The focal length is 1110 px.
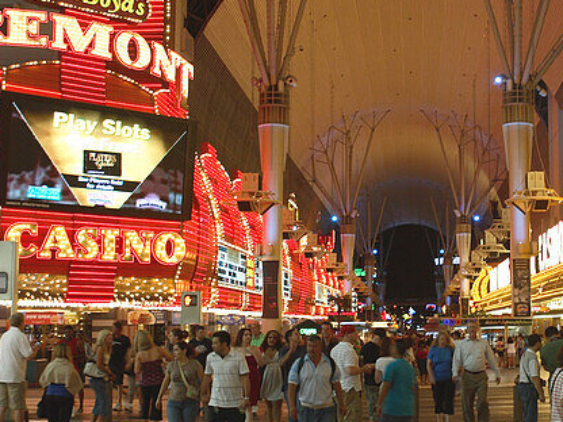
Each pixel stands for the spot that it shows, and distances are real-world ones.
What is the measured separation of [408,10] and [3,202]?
111 feet

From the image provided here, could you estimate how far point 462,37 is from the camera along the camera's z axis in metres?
61.5

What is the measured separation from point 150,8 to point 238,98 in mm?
23977

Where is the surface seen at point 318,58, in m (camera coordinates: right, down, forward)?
(2.18, -8.67, 63.53)

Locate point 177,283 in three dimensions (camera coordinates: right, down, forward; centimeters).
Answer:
(-317, 227, 3538)

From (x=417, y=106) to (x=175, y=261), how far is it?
149 ft

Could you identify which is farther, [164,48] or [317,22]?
[317,22]

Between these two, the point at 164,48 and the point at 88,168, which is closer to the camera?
the point at 88,168

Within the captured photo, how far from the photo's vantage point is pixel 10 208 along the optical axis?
30698 mm

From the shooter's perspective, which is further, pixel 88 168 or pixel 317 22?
pixel 317 22

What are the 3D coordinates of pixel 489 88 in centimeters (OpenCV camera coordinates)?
(1342, -795, 7071)

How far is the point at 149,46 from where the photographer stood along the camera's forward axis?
119 ft

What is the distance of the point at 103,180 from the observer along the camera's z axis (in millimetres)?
31172

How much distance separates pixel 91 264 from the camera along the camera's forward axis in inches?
1318

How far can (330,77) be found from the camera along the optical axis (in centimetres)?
6794

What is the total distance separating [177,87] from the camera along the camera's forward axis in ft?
125

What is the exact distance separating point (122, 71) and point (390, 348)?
22.3m

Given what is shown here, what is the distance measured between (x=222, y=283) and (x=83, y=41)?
13259 mm

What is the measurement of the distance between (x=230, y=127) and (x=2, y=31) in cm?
2592

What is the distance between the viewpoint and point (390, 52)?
65.5m

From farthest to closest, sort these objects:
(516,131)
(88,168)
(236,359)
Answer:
(516,131) → (88,168) → (236,359)

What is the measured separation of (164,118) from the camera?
3240 centimetres

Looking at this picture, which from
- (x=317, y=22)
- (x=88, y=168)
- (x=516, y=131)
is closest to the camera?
(x=88, y=168)
